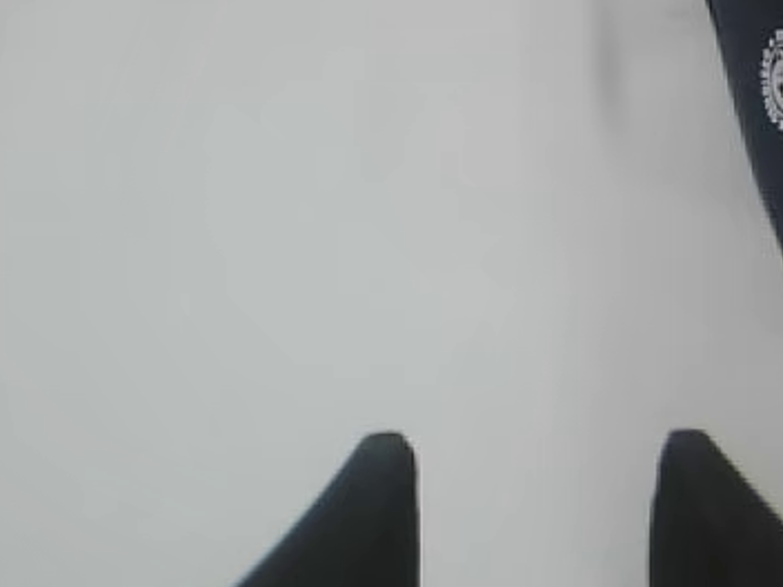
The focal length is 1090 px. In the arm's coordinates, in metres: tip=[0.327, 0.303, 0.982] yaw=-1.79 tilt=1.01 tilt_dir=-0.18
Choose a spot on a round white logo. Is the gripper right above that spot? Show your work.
Round white logo: at (781, 70)
Spot straight below the gripper: below the image
Gap right in the image ≈ 0.078 m
Gap up in the image ≈ 0.227 m
Image right, in the arm's axes = (cos(yaw), sin(yaw)) = (cos(-1.79), sin(-1.79)) = (-0.217, -0.976)
Image up, in the arm's axes = (-sin(yaw), cos(yaw)) = (0.976, -0.217)
Move = gap right * image right + gap up * image up = 0.078 * (-0.217, -0.976) + 0.227 * (0.976, -0.217) = (0.205, -0.125) m
New position = tip + move = (0.327, 0.303) + (0.205, -0.125) = (0.532, 0.178) m
Distance to move = sqrt(0.205^2 + (-0.125)^2) = 0.240 m
Lined up (within 0.02 m)? 0.240 >= 0.02, so no
